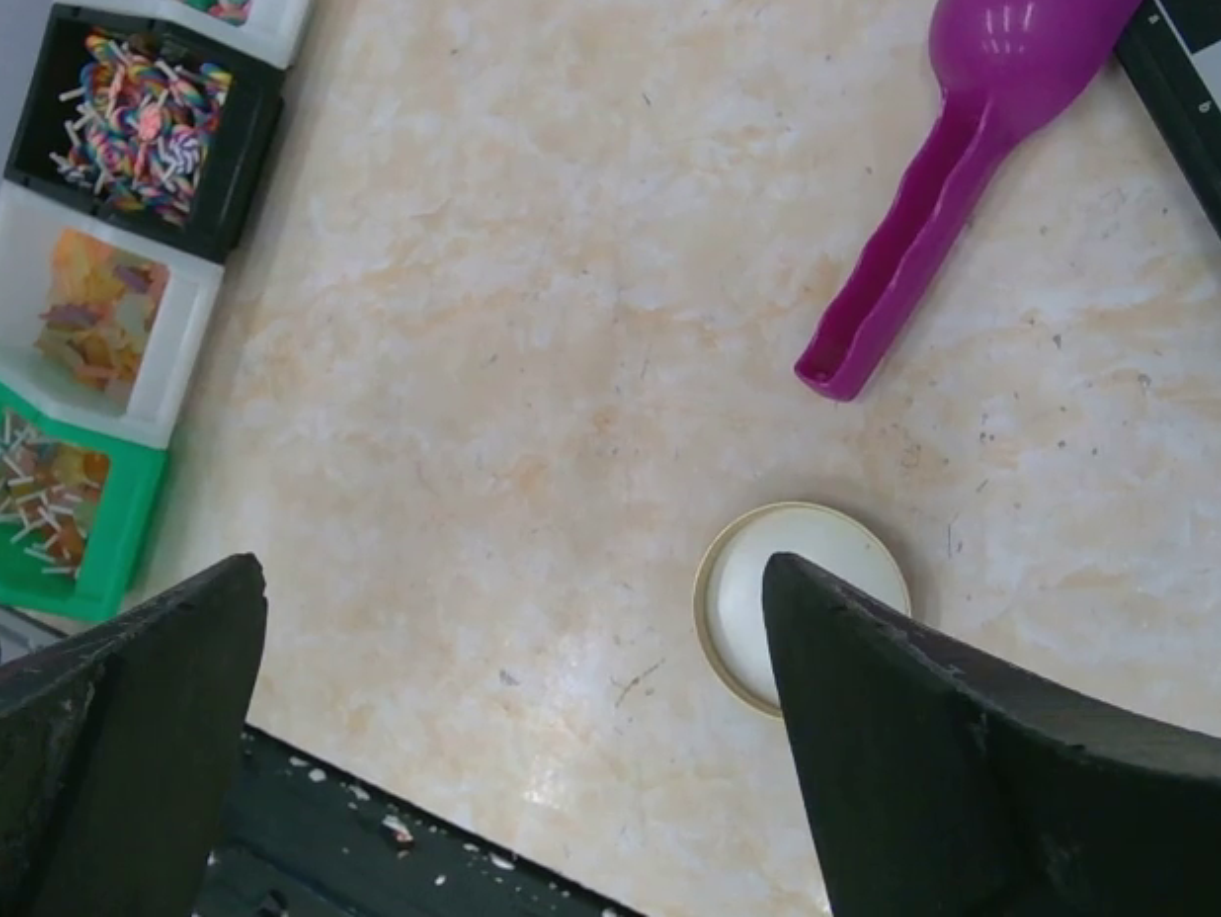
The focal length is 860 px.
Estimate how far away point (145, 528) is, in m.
0.55
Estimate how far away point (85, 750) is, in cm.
8.8
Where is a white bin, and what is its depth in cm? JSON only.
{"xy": [32, 220], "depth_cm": 57.6}
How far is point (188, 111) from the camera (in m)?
0.53
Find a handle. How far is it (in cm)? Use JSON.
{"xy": [945, 180], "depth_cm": 30.2}
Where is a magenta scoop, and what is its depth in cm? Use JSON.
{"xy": [1026, 22], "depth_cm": 27.9}
